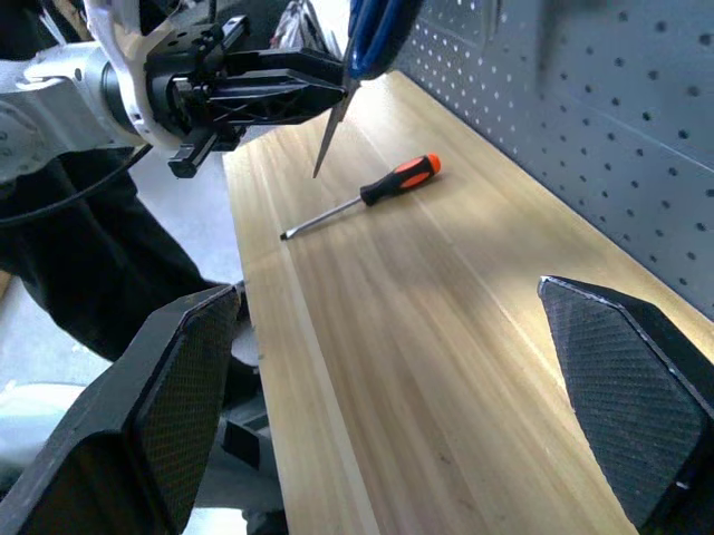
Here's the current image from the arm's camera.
Report the depth value at the screwdriver located at (364, 198). (Unit: centimeters) 46.4
Need depth of the spot at pixel (287, 265) from the camera. (Unit: centimeters) 44.9
Determine whether the spot at pixel (697, 20) is located at a distance greater than 40 cm from the camera. Reply YES or NO. NO
